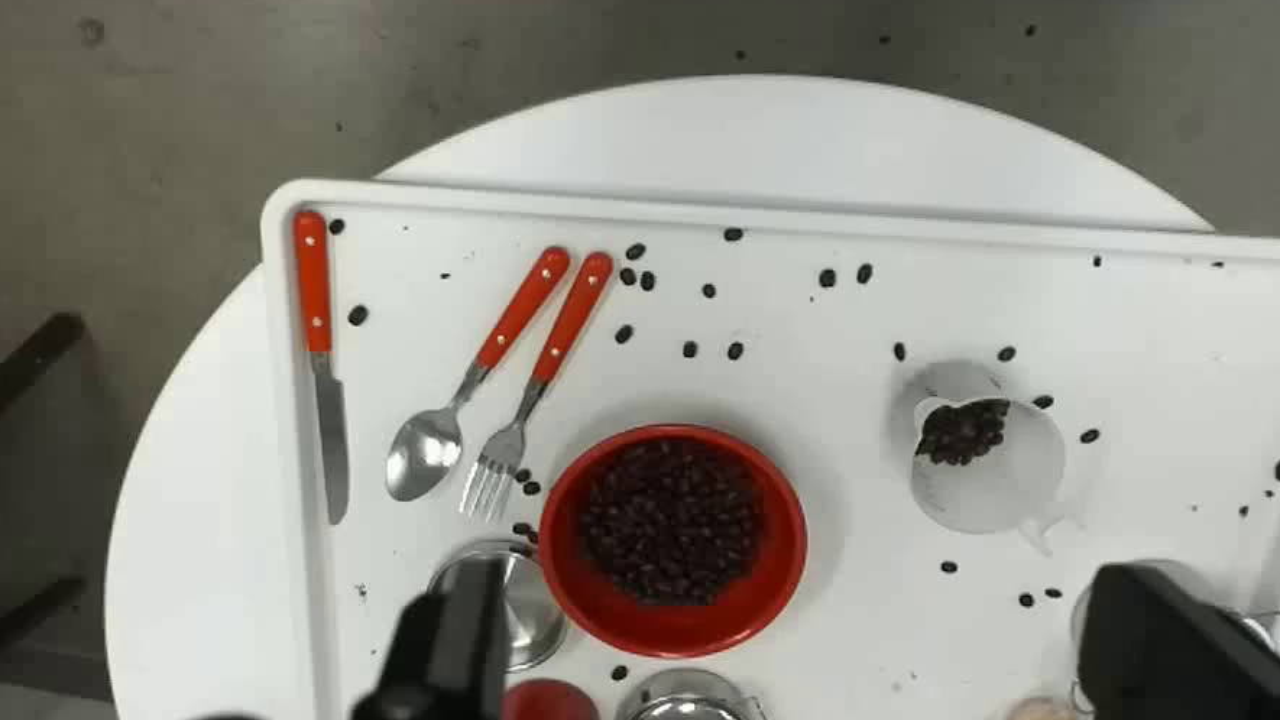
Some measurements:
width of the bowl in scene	165 millimeters.
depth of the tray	630 millimeters.
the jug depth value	674 millimeters.
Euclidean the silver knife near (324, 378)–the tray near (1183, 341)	526 millimeters.
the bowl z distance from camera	696 millimeters.
